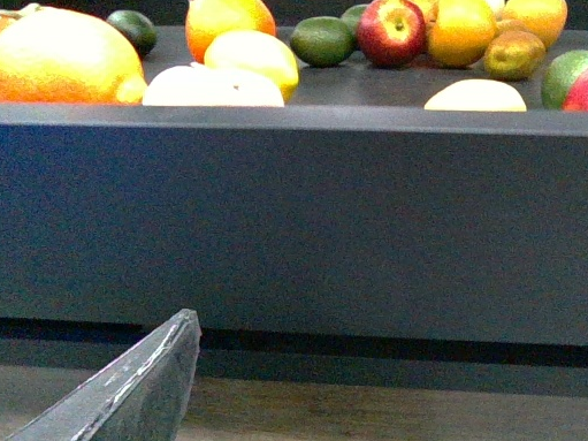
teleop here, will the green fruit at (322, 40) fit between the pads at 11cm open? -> yes
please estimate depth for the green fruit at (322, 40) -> That's 525mm.
